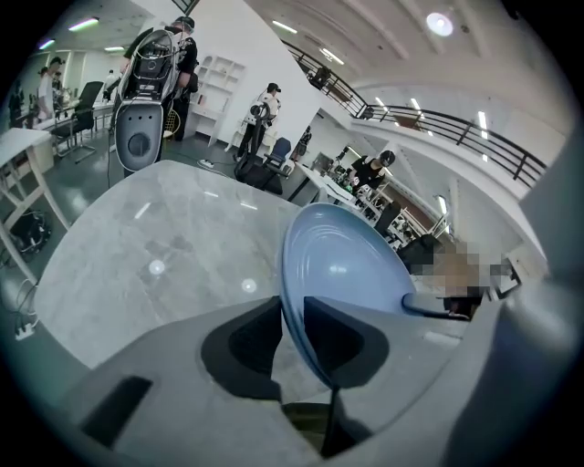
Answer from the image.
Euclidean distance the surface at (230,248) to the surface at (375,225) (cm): 231.4
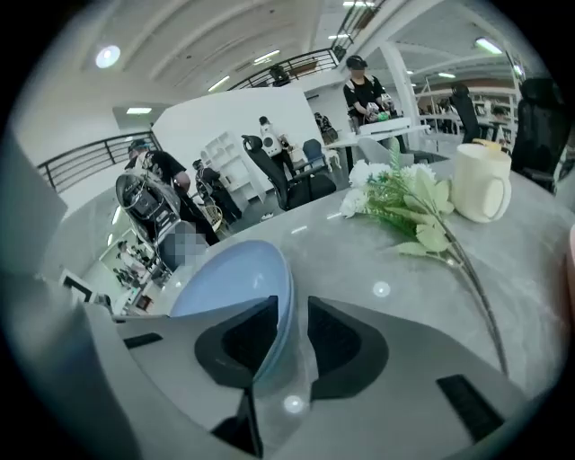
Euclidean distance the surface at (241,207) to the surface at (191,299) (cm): 345.1
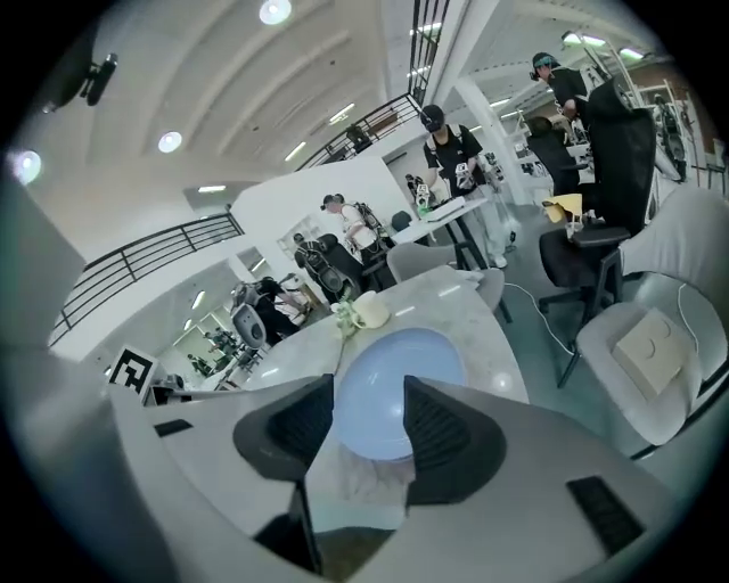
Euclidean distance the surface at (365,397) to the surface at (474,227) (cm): 174.6
